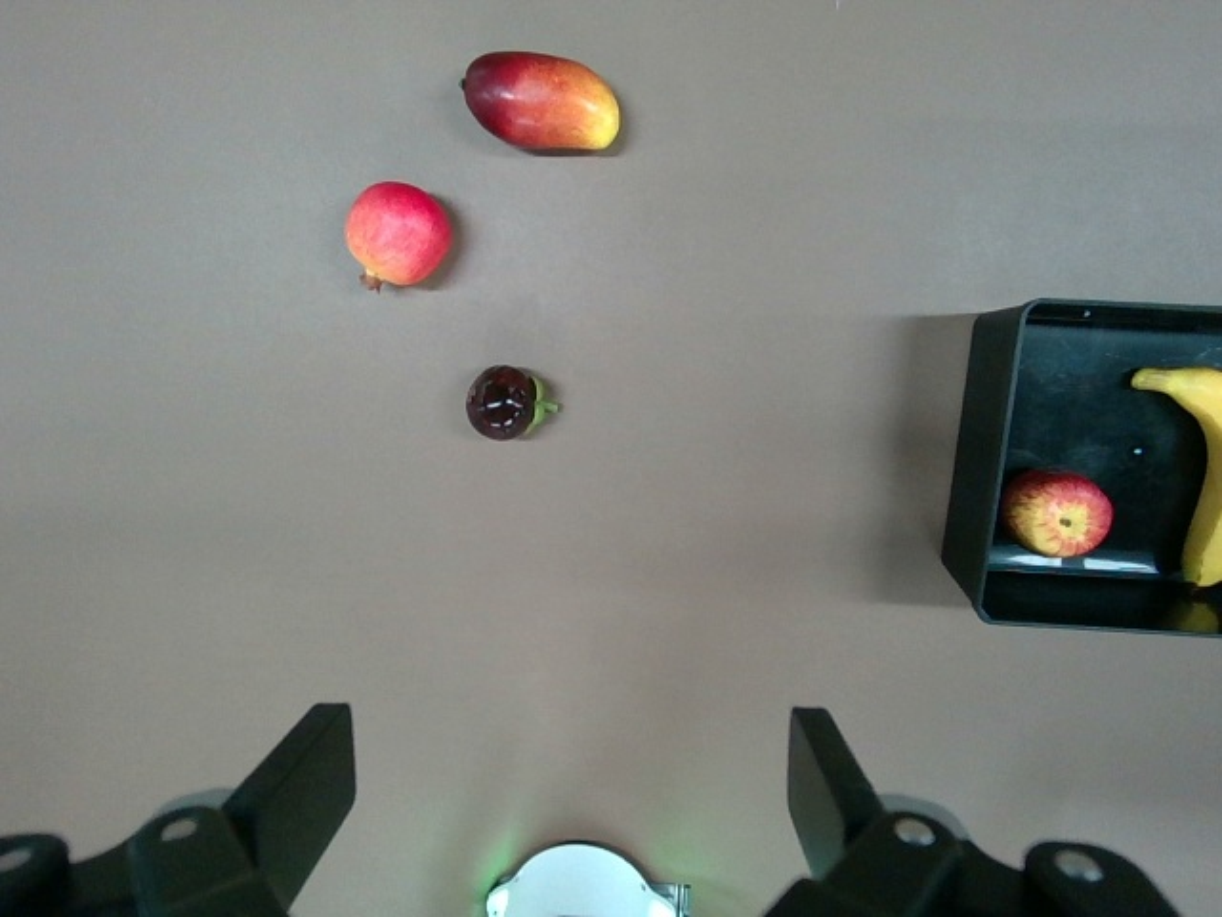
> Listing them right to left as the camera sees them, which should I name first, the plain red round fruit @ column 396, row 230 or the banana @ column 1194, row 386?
The banana
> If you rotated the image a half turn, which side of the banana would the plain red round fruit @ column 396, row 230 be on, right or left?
Right
